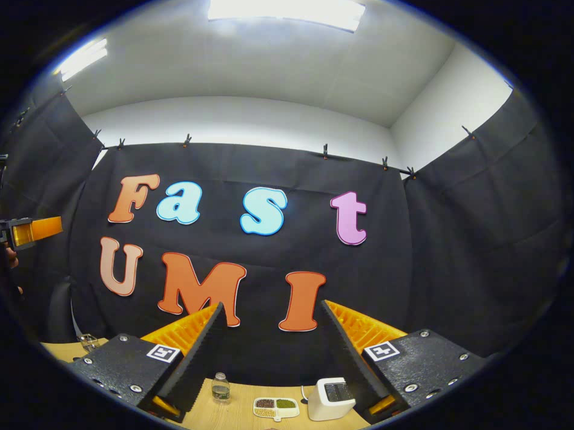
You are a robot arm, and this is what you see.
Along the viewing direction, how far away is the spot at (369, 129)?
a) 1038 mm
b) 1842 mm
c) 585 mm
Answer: b
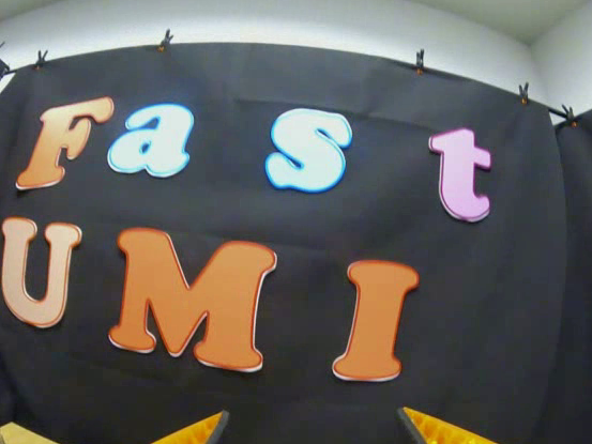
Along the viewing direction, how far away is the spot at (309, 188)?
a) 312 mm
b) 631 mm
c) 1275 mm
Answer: b
